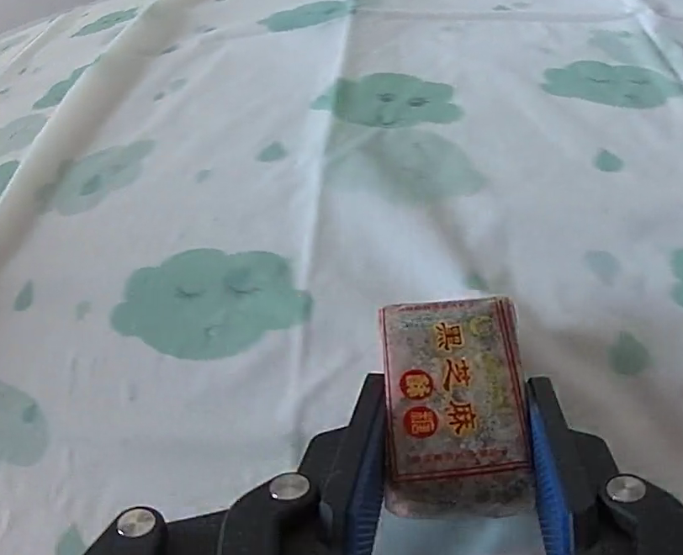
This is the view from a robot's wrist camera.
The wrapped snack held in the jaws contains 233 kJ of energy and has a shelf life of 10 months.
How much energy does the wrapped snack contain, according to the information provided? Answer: The wrapped snack contains 233 kJ of energy.
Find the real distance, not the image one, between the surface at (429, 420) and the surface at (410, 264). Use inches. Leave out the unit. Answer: 2.7
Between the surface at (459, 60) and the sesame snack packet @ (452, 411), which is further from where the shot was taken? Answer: surface at (459, 60)
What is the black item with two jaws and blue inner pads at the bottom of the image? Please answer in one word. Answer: Gripper
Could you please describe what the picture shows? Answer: The picture shows a black gripper with blue pads grasping a small rectangular snack in a clear wrapper with red and yellow Chinese lettering, over a white cloth printed with green clouds and raindrops.
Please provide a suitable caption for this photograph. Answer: A robotic gripper holds a small wrapped snack above a cloud-patterned cloth.
